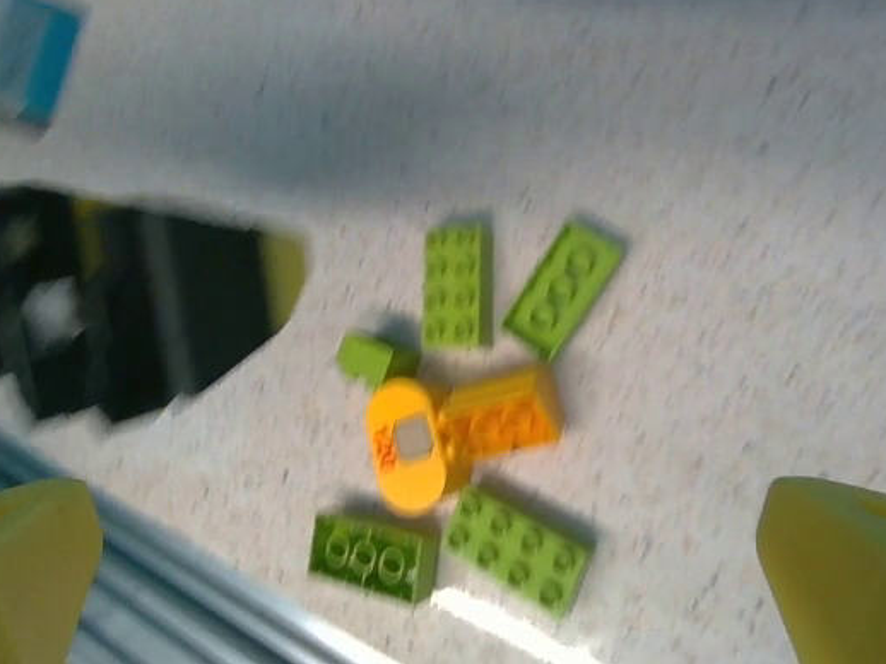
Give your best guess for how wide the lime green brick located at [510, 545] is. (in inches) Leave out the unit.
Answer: 1.3
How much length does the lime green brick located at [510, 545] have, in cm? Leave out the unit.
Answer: 6.5
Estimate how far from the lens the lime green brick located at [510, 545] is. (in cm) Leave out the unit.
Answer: 30.4
